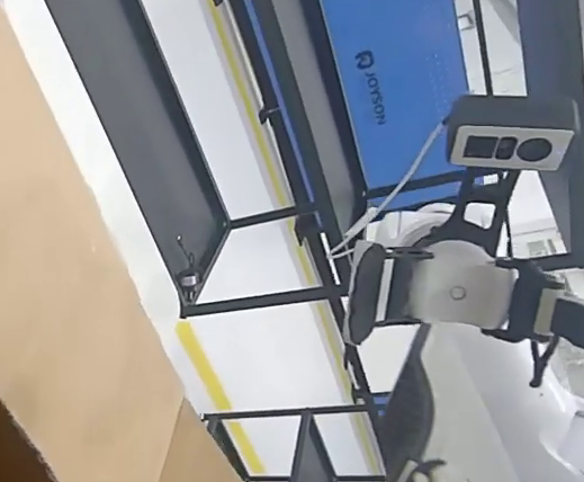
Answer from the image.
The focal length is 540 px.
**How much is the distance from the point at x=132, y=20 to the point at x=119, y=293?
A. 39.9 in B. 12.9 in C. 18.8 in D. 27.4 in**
A

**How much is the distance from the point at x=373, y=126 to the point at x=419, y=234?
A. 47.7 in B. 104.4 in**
B

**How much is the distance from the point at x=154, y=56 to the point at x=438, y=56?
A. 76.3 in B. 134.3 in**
A

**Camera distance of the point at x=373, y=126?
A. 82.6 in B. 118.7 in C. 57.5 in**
B

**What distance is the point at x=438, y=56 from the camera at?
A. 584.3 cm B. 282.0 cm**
B

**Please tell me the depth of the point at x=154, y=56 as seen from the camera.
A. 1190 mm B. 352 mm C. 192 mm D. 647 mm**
A

